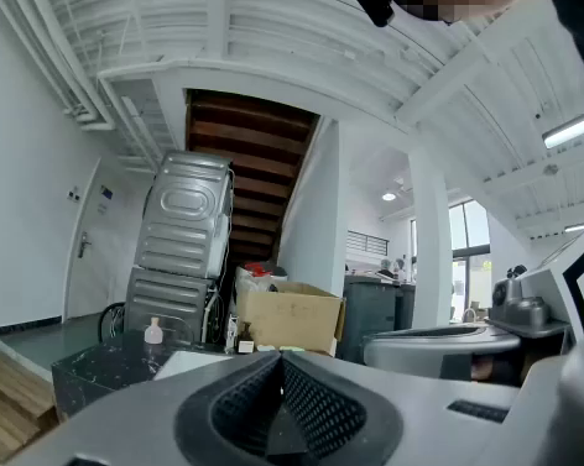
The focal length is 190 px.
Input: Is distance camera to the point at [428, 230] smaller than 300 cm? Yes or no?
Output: yes
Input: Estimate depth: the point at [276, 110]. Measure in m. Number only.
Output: 1.716
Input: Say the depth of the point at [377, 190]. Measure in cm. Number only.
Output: 280.9
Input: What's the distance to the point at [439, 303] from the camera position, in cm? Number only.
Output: 118.7
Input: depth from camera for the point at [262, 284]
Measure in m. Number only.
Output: 1.079
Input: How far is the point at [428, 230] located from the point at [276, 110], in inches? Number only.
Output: 70.1
